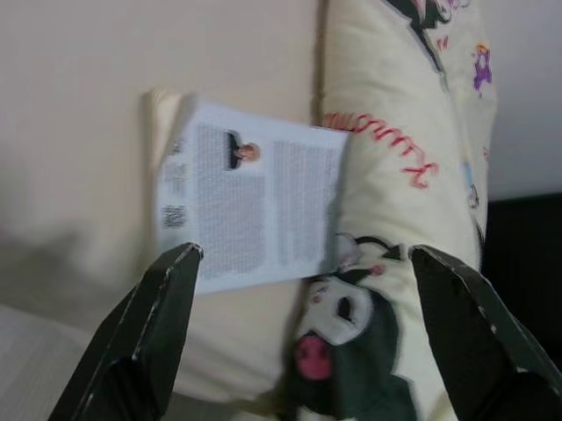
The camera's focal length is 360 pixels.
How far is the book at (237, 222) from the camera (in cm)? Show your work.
Real size ≈ 14.0 cm
Edge pixels: (232, 288), (247, 113)
Apparent size = √((247 - 232)² + (288 - 113)²) = 176 px
Depth = focal length × real size / apparent size = 360 × 14.0 / 176 = 28.6 cm
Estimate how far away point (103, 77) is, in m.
0.23
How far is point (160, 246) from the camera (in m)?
0.23
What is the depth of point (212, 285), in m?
0.26
